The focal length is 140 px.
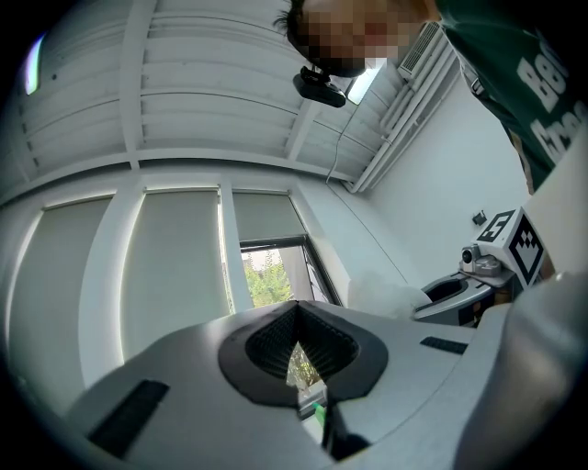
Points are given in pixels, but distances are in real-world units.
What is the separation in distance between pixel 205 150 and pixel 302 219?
1173mm

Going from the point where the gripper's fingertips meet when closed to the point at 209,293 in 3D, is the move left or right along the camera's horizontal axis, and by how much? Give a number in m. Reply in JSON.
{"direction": "left", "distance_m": 0.532}

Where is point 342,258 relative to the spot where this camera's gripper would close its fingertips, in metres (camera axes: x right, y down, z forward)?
(0.389, 0.138, 0.991)

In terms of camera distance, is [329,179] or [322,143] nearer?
[322,143]

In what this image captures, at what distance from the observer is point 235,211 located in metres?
1.23

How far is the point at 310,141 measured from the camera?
59.30 inches

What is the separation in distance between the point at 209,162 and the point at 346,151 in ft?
5.87

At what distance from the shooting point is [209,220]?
1.05 m

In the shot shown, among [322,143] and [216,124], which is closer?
[216,124]

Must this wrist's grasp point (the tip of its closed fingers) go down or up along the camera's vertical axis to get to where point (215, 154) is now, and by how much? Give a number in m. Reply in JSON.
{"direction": "up", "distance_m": 0.804}

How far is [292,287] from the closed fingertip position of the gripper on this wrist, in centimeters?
138.6

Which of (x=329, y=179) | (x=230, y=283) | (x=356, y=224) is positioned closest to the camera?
(x=230, y=283)

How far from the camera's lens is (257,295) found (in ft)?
3.38

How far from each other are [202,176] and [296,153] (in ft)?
3.27

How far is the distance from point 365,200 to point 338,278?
5.317 ft

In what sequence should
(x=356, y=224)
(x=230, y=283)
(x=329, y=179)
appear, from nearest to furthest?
(x=230, y=283), (x=356, y=224), (x=329, y=179)

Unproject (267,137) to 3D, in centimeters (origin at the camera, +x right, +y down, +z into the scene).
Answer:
(-28.1, -105.5, 129.4)

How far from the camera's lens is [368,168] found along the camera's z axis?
1881mm

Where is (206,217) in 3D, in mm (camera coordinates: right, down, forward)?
(-738, -153, 1049)

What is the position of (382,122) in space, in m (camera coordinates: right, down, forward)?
(1.220, -1.558, 1.402)

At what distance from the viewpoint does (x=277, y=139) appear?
136.2 centimetres

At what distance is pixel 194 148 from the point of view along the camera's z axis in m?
0.95

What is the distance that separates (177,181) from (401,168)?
2850 mm

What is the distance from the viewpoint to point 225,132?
1090mm

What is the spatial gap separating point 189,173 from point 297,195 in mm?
1112

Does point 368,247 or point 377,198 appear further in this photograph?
point 377,198

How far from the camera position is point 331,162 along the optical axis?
184.2cm
